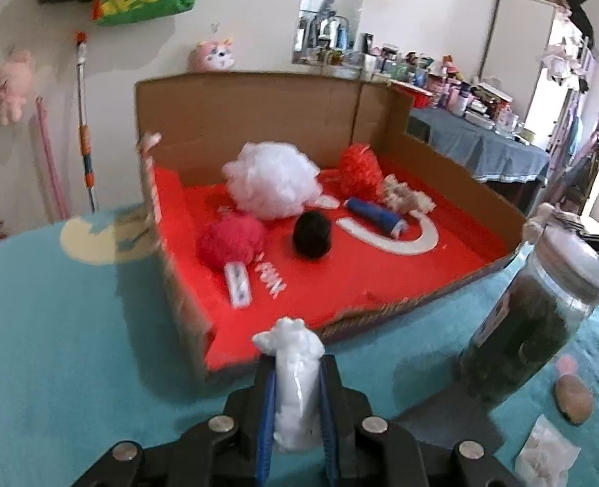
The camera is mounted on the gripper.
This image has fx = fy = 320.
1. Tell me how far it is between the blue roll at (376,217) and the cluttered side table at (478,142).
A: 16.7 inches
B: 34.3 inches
B: 34.3 inches
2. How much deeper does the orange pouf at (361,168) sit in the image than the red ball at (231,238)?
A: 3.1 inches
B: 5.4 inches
B: 5.4 inches
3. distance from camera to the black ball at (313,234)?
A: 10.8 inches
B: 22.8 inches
A: 10.8 inches
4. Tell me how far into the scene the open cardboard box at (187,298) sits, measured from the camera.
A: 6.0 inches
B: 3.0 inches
A: 6.0 inches
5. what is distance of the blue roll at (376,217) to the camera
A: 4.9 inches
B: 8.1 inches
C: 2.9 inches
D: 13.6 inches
D: 13.6 inches
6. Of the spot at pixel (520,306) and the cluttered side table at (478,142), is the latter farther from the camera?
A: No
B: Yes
B: Yes
